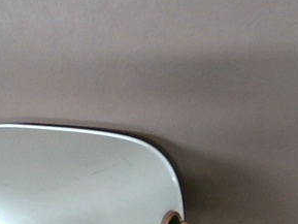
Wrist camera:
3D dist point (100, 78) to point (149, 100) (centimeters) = 5
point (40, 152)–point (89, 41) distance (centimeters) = 10
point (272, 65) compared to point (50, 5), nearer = point (272, 65)
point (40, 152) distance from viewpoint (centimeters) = 29
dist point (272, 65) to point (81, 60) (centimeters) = 16
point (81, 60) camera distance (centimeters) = 35
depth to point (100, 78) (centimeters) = 34
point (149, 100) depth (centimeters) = 32
